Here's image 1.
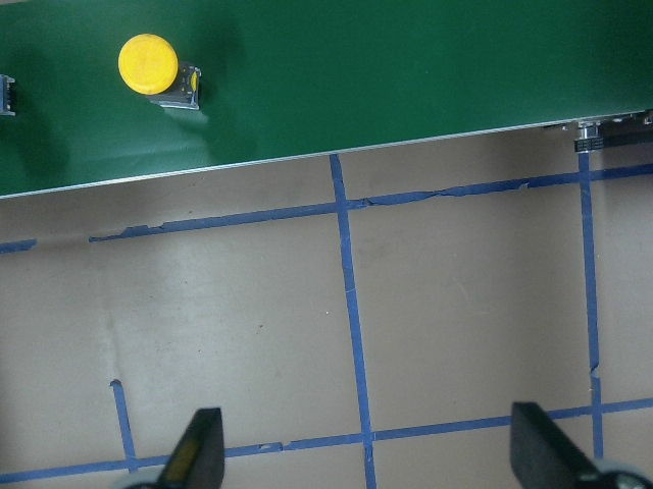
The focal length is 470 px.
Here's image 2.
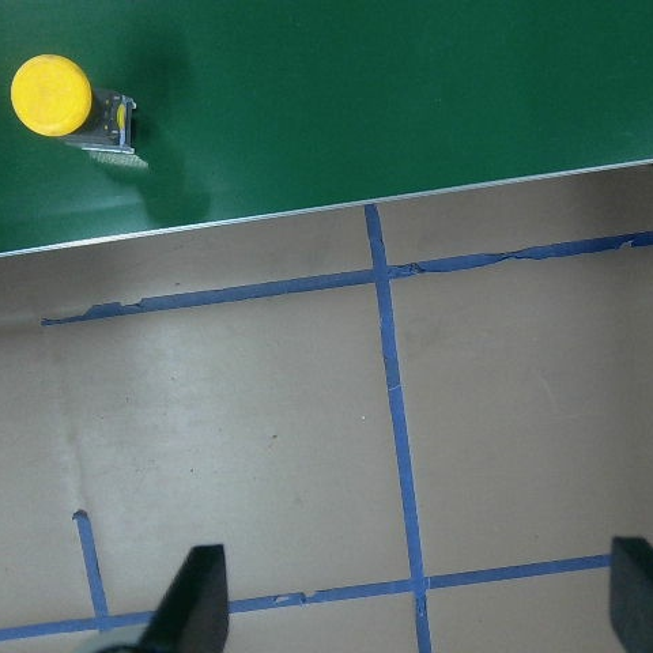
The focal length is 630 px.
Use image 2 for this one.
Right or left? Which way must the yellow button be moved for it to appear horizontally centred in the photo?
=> right
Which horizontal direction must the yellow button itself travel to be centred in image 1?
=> right
